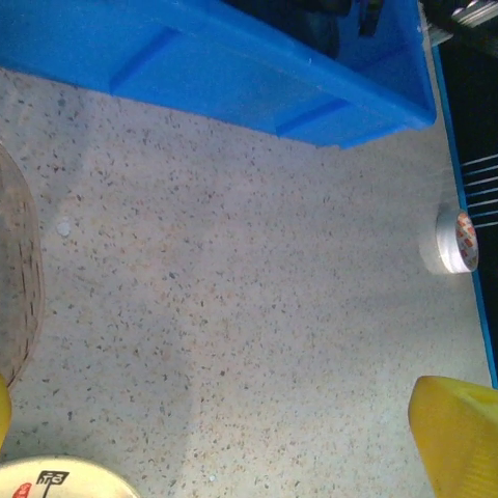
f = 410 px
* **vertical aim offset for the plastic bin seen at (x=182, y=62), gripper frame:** up: 2.5 inches
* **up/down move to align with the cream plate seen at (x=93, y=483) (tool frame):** down: 4.3 inches
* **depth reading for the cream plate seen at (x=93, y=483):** 7.3 inches
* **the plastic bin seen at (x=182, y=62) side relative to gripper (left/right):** left
